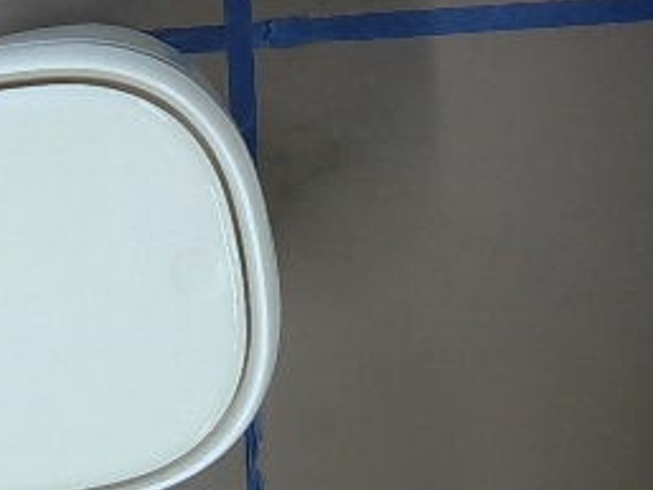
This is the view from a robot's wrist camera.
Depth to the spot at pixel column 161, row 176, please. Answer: Approx. 30.9 centimeters
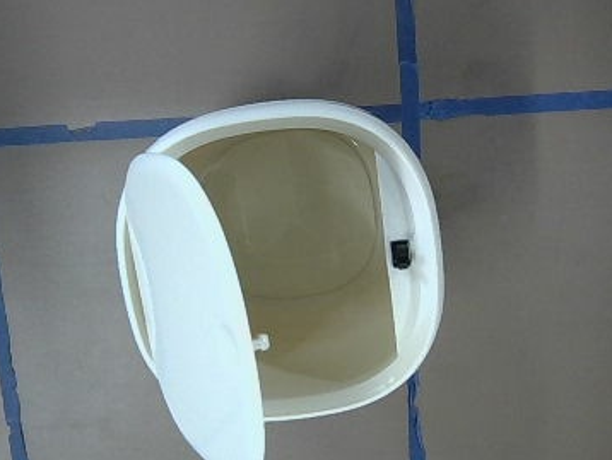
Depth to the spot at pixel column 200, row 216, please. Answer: Approx. 24.1 centimeters
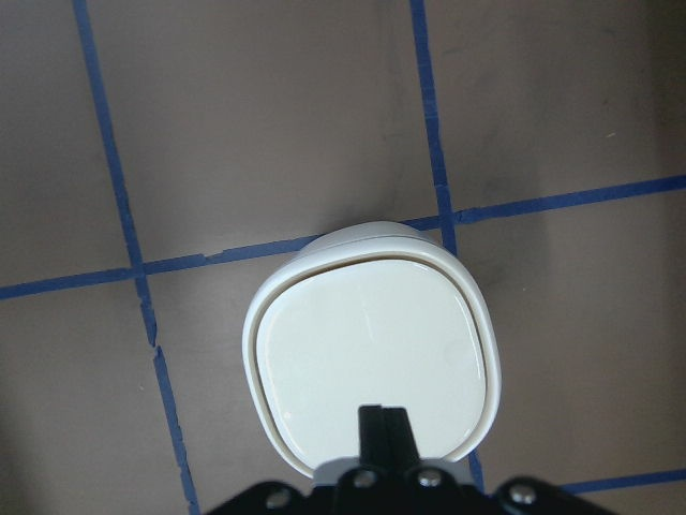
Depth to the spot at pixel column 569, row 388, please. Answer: Approx. 39.5 centimeters
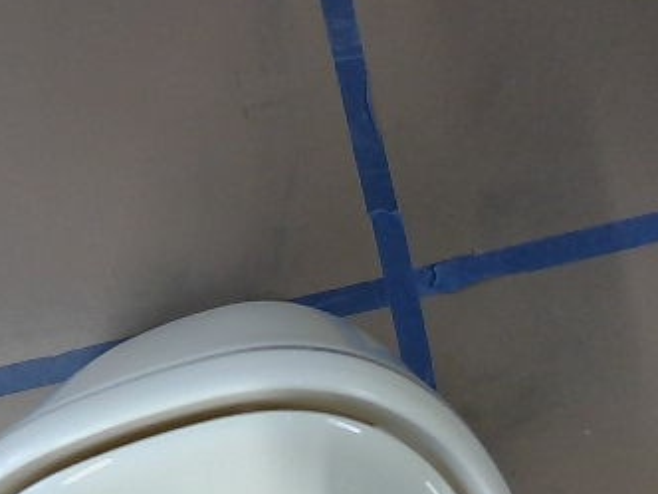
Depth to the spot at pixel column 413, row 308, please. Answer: Approx. 30.7 centimeters
